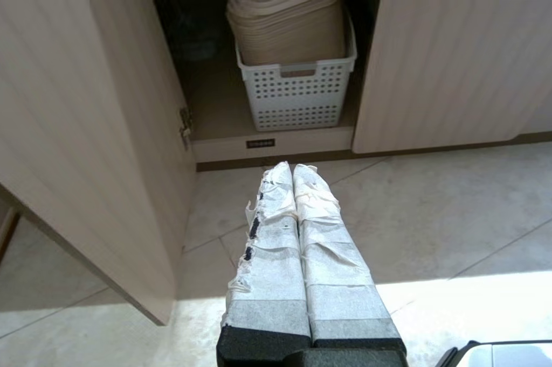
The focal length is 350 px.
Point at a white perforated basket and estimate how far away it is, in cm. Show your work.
Position in the image: (296, 92)
Endpoints: (247, 94), (351, 71)
Size in the image = √((351 − 247)² + (94 − 71)²) = 107 px
Physical size ≈ 23.3 cm
Depth = focal length × physical size / size in the image = 350 × 23.3 / 107 = 76.2 cm
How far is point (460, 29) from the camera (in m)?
0.614
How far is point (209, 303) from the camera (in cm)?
74.3
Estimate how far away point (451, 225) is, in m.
0.793
